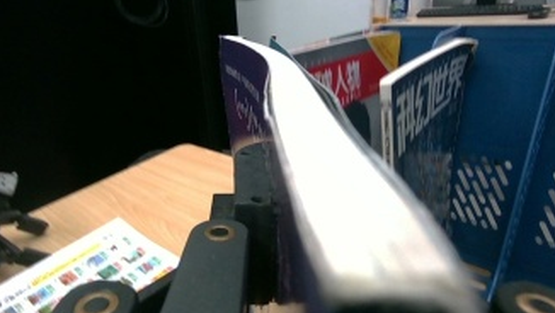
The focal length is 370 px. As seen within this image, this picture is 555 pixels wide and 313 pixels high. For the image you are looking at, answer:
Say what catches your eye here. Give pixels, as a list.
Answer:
- magazine (314, 201)

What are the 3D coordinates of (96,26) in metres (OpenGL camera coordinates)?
(-0.757, 0.544, -1.471)

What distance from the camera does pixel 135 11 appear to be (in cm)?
159.1

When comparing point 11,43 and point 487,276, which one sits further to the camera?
point 11,43

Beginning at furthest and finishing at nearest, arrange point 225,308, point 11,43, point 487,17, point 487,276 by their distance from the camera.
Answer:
point 487,17, point 11,43, point 487,276, point 225,308

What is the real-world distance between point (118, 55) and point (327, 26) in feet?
3.080

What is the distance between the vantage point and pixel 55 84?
1.407 metres

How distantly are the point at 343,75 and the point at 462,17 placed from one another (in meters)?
1.391

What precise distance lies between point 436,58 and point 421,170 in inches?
3.59

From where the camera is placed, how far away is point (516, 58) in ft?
1.179

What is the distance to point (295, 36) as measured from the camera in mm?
1735

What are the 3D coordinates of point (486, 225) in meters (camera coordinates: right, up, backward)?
(0.235, -0.078, -0.438)

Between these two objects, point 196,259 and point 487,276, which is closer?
point 196,259

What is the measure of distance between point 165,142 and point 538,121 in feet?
6.108

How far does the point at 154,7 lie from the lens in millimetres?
1655

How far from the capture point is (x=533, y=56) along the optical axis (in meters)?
0.351

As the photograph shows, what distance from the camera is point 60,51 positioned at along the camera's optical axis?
1.380 metres

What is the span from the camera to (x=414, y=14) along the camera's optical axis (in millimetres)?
1716
